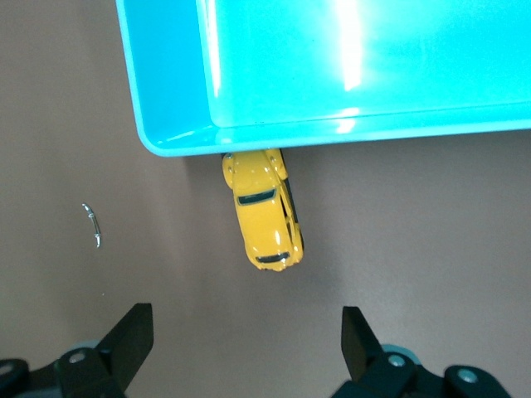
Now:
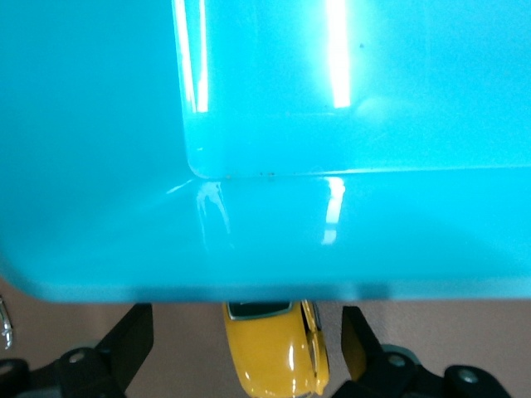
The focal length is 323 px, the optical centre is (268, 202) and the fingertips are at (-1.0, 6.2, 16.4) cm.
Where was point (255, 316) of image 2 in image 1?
[252, 203]
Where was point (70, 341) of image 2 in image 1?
[135, 232]
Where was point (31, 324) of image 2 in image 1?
[111, 230]
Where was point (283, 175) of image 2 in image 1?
[269, 123]
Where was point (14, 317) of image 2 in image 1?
[101, 226]
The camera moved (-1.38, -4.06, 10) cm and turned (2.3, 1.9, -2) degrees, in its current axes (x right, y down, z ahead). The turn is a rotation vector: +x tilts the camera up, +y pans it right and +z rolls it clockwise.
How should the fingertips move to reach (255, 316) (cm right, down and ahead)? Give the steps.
Same point in image 1: (252, 203)
Lens distortion: small
With the camera's turn undone = (252, 203) rotated by (-2.3, -1.9, 2) degrees = (241, 215)
Disparity in y = 215 - 316 = -101 px
Pixels from centre = 215 - 202 = 13 px
Depth = (focal length · move down - pixels from centre · move ahead) / disparity = (323 · (-4.06) - 13 · 10) / (-101) = (-1311.38 - 130) / (-101) = -1441.38 / (-101) = 14.3 cm
Right of the camera = (x - centre x) · depth / focal length = (255 - 268) · 14.3 / 323 = -0.6 cm
Down from the camera = (y - centre y) · depth / focal length = (316 - 202) · 14.3 / 323 = 5.0 cm
Offset = (right, down, depth) - fingertips = (-0.6, 5.0, 14.3) - (-1.0, 6.2, 16.4) = (0.4, -1.2, -2.1) cm
Between the fingers? maybe
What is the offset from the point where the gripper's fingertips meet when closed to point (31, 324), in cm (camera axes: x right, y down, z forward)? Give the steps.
Same point in image 1: (111, 230)
Lens distortion: small
With the camera's turn undone = (111, 230) rotated by (-2.3, -1.9, 2) degrees = (96, 238)
Disparity in y = 238 - 324 = -86 px
Pixels from centre = 238 - 202 = 36 px
Depth = (focal length · move down - pixels from centre · move ahead) / disparity = (323 · (-4.06) - 36 · 10) / (-86) = (-1311.38 - 360) / (-86) = -1671.38 / (-86) = 19.4 cm
Right of the camera ≈ -14.4 cm
Down from the camera ≈ 7.4 cm
Offset = (right, down, depth) - fingertips = (-14.4, 7.4, 19.4) - (-1.0, 6.2, 16.4) = (-13.4, 1.2, 3.0) cm
Between the fingers? no
